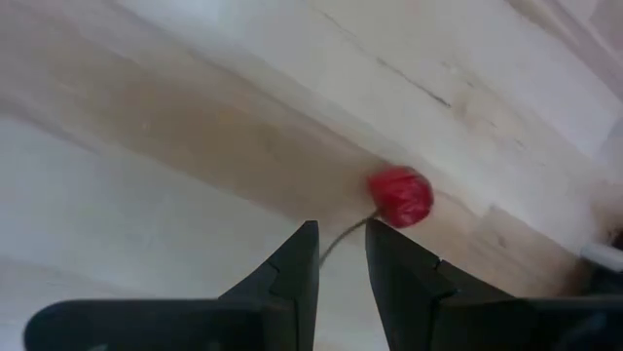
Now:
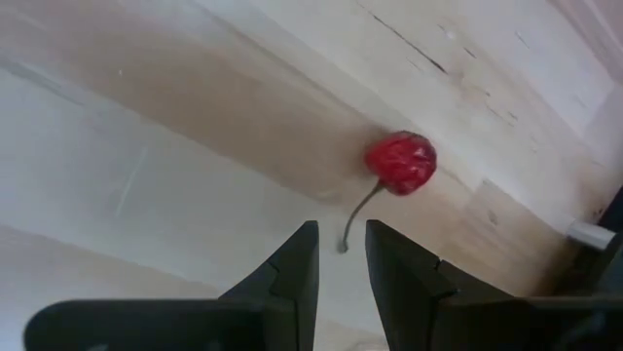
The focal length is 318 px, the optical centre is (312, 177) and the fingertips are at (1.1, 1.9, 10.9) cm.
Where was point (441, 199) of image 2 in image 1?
[446, 224]
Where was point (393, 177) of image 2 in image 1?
[397, 209]
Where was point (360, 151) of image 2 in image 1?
[364, 183]
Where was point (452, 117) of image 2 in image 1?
[456, 147]
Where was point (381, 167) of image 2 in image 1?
[382, 198]
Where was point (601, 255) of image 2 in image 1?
[615, 276]
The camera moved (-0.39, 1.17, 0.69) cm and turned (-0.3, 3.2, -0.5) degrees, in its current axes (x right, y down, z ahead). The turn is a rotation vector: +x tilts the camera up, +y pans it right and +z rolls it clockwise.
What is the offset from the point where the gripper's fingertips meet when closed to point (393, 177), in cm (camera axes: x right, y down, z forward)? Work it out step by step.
In image 1: (397, 209)
Lens distortion: small
Without the rotation = (397, 209) rotated by (0.3, -3.2, 0.5) degrees = (378, 208)
Disparity in y = 208 - 177 = 31 px
Pixels from centre = 208 - 177 = 31 px
Depth = (focal length * move down - pixels from centre * move ahead) / disparity = (318 * 1.17 - 31 * 0.69) / 31 = (372.06 - 21.39) / 31 = 350.67 / 31 = 11.3 cm
Right of the camera = (x - centre x) * depth / focal length = (393 - 312) * 11.3 / 318 = 2.9 cm
Down from the camera = (y - centre y) * depth / focal length = (177 - 177) * 11.3 / 318 = 0.0 cm
From the fingertips = (right, down, depth) - fingertips = (2.9, 0.0, 11.3) - (1.1, 1.9, 10.9) = (1.8, -1.9, 0.4) cm
Between the fingers? maybe
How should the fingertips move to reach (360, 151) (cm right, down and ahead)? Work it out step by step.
In image 1: (364, 183)
Lens distortion: small
Without the rotation = (364, 183) rotated by (0.3, -3.2, 0.5) degrees = (346, 182)
Disparity in y = 182 - 151 = 31 px
Pixels from centre = 182 - 177 = 5 px
Depth = (focal length * move down - pixels from centre * move ahead) / disparity = (318 * 1.17 - 5 * 0.69) / 31 = (372.06 - 3.45) / 31 = 368.61 / 31 = 11.9 cm
Right of the camera = (x - centre x) * depth / focal length = (360 - 312) * 11.9 / 318 = 1.8 cm
Down from the camera = (y - centre y) * depth / focal length = (151 - 177) * 11.9 / 318 = -1.0 cm
From the fingertips = (right, down, depth) - fingertips = (1.8, -1.0, 11.9) - (1.1, 1.9, 10.9) = (0.7, -2.9, 1.0) cm
Between the fingers? no
